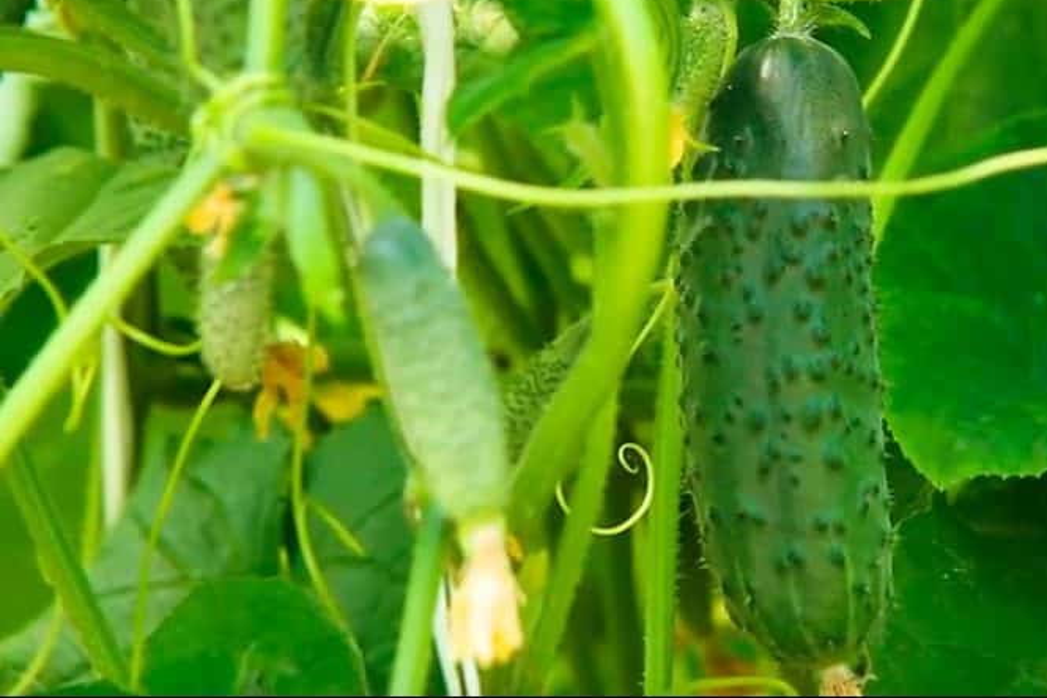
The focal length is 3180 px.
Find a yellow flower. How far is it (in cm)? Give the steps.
Position in the image: (485, 599)
Opposite edges: (484, 665), (487, 523)
Size in the image = √((487 - 484)² + (665 - 523)²) = 142 px
True size ≈ 2.3 cm
Distance = focal length × true size / size in the image = 3180 × 2.3 / 142 = 51.5 cm
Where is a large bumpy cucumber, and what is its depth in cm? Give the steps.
Position in the image: (786, 364)
Opposite edges: (772, 38), (800, 667)
Size in the image = √((800 - 772)² + (667 - 38)²) = 630 px
True size ≈ 12.4 cm
Distance = focal length × true size / size in the image = 3180 × 12.4 / 630 = 62.6 cm
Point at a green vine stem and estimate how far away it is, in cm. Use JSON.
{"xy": [750, 188], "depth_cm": 57.1}
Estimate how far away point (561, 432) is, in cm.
58.6
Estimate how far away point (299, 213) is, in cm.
51.5
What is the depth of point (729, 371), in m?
0.62
